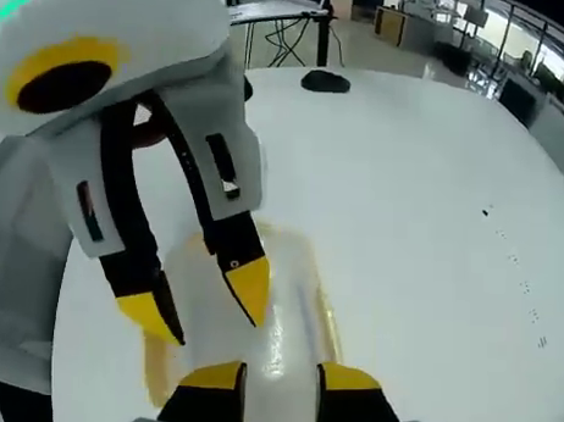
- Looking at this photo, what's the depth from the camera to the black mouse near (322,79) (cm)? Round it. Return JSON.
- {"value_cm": 48}
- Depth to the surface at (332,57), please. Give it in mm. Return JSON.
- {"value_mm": 2487}
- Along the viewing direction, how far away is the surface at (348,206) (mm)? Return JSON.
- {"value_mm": 296}
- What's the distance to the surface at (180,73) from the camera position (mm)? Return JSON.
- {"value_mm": 69}
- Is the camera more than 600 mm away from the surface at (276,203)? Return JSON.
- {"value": false}
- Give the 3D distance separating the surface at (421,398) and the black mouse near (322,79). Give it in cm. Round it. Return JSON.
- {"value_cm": 54}
